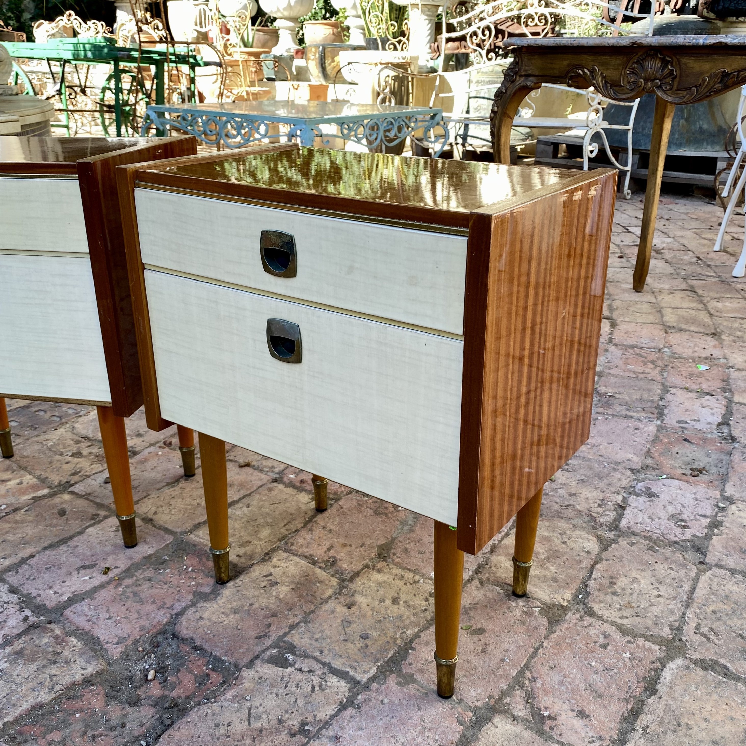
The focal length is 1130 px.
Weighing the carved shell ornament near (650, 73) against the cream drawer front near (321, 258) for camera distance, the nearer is the cream drawer front.
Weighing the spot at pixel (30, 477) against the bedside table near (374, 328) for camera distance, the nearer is the bedside table near (374, 328).
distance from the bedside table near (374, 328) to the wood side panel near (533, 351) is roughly 0.18 metres
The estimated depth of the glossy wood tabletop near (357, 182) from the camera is 1.32 metres.
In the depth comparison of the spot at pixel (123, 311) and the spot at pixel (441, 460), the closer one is the spot at pixel (441, 460).
